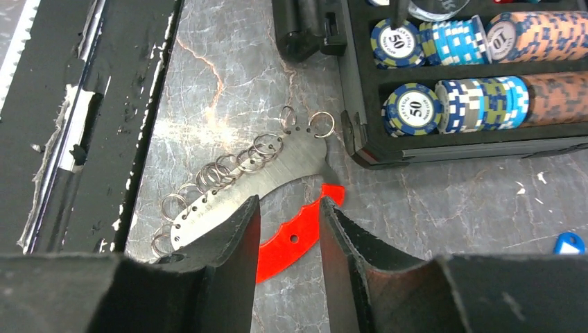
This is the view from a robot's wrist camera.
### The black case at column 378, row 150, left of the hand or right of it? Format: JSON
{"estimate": "right"}

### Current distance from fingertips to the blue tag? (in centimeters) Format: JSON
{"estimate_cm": 26.7}

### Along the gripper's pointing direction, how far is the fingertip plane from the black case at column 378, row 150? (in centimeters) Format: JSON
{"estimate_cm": 5.7}

